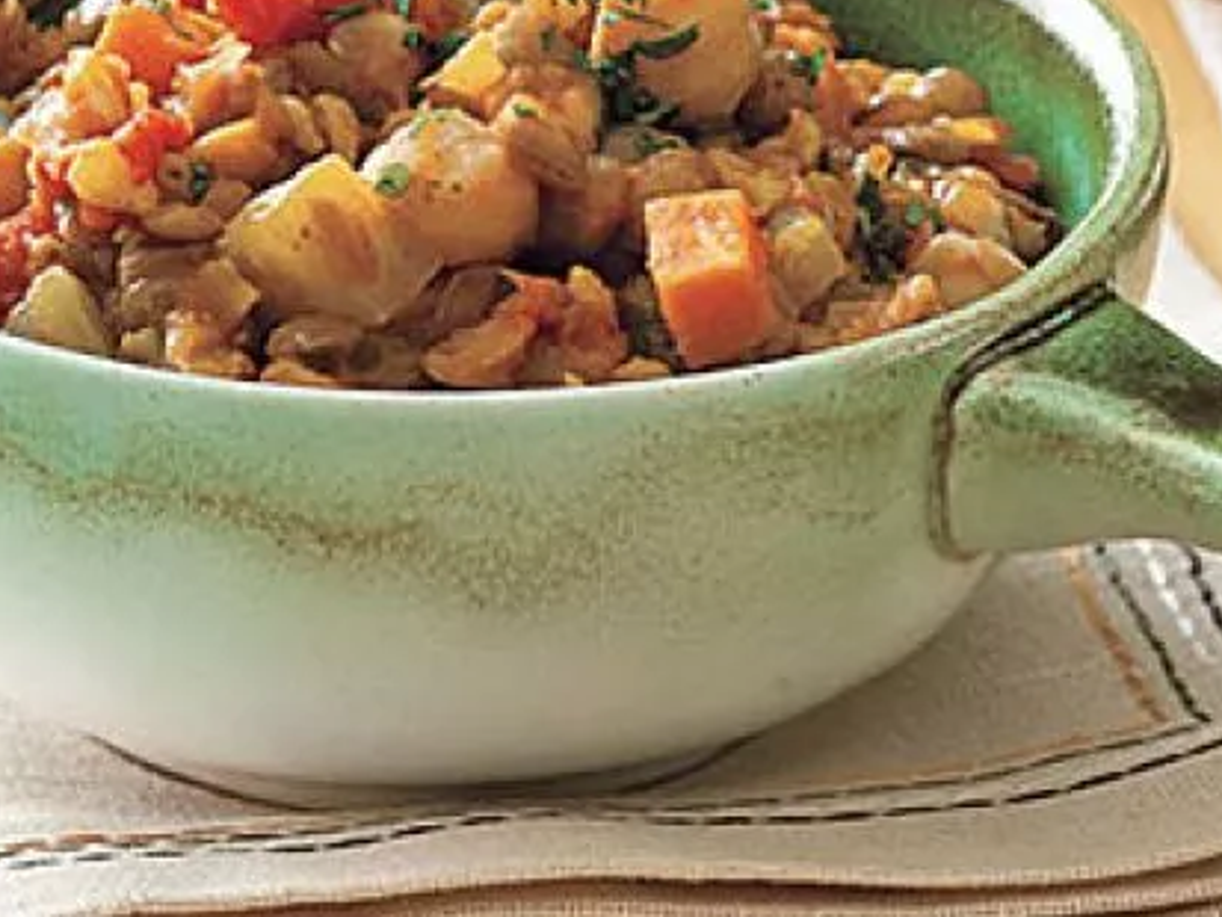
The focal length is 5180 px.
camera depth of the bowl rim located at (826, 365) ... 19.3 inches
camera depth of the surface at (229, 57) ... 21.1 inches
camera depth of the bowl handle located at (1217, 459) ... 19.0 inches
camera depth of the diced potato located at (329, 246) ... 20.1 inches
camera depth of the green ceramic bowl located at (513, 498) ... 19.1 inches
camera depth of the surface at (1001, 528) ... 19.8 inches
